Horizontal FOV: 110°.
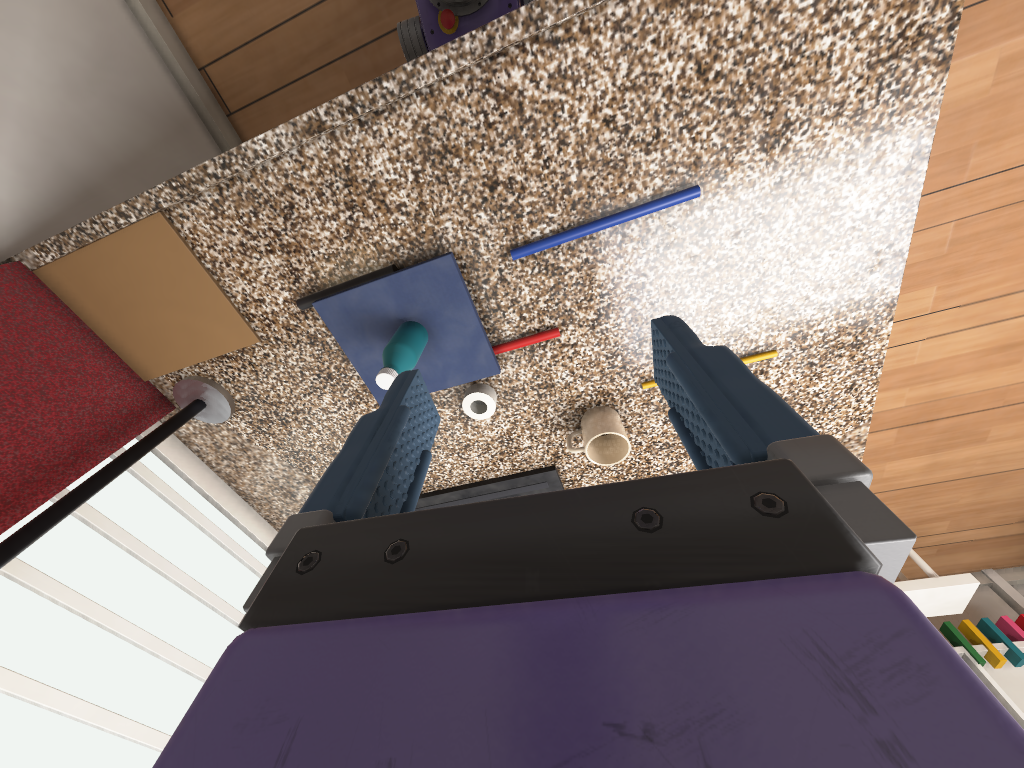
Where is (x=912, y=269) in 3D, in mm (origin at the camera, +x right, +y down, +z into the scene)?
(1616, -462, 1461)

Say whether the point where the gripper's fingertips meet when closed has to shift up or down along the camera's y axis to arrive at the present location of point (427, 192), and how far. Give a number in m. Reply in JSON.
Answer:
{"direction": "up", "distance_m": 0.299}

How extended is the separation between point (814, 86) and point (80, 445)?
4.311 ft

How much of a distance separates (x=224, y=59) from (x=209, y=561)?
5.081ft

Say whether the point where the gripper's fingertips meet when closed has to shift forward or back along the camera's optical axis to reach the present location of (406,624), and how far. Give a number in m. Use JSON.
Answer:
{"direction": "back", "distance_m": 0.101}

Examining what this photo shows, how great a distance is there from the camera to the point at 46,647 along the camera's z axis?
2.045 feet

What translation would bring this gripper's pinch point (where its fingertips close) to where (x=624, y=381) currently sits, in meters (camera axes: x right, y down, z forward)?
(0.222, -0.001, 0.594)

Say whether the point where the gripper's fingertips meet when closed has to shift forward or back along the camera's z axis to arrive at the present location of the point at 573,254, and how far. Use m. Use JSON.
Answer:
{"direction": "forward", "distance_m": 0.463}

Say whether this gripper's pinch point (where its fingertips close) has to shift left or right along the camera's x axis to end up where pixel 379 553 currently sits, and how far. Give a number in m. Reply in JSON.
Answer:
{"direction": "left", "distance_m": 0.034}

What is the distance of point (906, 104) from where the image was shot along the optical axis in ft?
1.622

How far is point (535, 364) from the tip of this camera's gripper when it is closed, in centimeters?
58.3

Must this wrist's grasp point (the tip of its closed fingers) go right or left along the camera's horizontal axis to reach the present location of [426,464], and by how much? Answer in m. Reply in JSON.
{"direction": "left", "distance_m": 0.042}

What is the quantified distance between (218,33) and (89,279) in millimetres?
1065

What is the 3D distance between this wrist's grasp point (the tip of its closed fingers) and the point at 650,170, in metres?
0.544

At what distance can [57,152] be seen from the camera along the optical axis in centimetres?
82.2

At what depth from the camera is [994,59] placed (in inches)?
44.17

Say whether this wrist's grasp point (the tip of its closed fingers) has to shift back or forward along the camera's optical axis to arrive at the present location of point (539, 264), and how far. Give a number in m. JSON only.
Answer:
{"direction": "forward", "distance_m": 0.474}

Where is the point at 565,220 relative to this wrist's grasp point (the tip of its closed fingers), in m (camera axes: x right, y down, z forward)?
(0.077, -0.261, 0.435)

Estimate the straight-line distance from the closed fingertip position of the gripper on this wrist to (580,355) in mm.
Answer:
582

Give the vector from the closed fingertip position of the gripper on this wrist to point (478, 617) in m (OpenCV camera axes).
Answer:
(-0.015, 0.037, -0.102)
